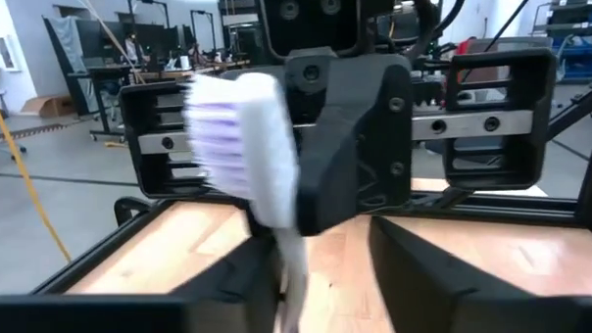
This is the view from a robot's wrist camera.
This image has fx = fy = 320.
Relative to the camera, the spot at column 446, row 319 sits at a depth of 6.1cm.
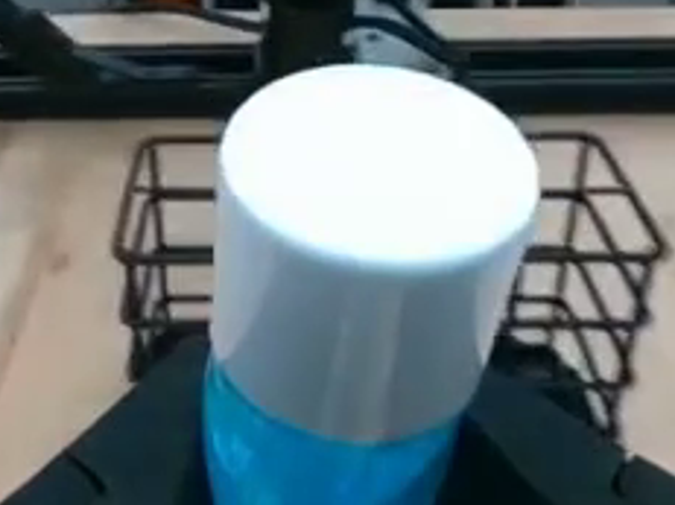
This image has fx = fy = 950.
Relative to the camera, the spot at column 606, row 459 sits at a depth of 7.7cm.
